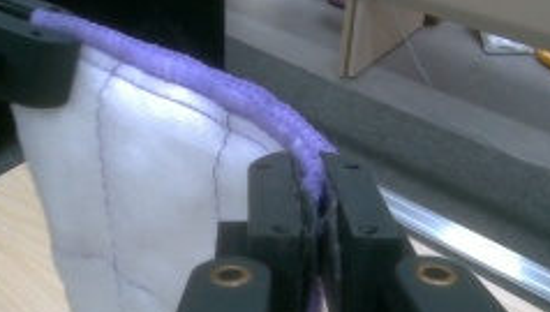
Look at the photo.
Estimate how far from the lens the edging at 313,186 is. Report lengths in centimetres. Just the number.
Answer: 9.4
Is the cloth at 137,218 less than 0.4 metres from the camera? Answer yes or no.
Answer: Yes
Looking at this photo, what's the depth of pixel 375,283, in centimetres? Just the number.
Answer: 7.5
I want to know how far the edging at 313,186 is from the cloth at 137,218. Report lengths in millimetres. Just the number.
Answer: 79
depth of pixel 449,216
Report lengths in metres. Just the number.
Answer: 1.387
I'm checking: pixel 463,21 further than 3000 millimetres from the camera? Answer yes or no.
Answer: No
